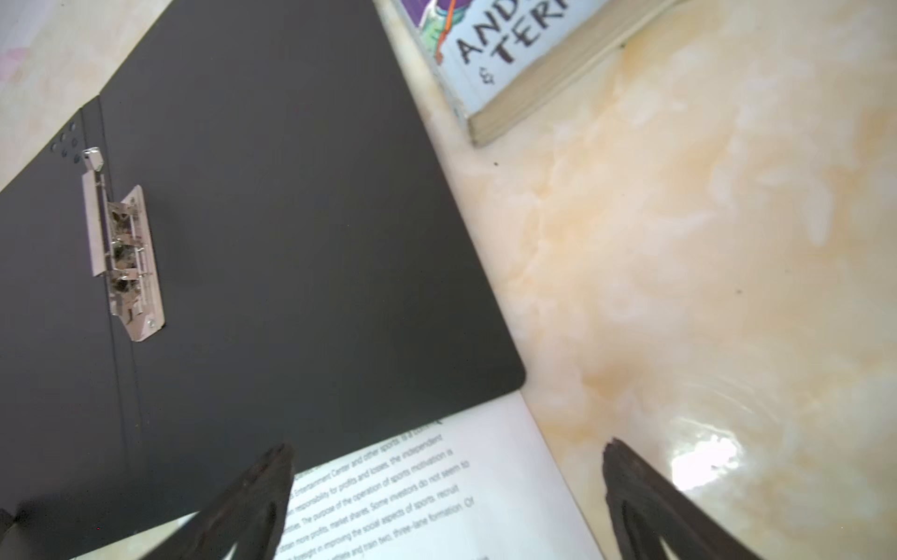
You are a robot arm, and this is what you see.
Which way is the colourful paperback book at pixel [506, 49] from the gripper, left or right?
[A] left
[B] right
B
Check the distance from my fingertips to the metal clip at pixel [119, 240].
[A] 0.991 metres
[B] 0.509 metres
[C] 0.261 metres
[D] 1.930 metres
C
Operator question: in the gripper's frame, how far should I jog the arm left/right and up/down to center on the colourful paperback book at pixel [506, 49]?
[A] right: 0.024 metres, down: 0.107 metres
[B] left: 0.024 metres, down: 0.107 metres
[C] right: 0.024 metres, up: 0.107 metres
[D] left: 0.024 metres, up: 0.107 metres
C
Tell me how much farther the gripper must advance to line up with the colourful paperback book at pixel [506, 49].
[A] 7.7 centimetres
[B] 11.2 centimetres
A
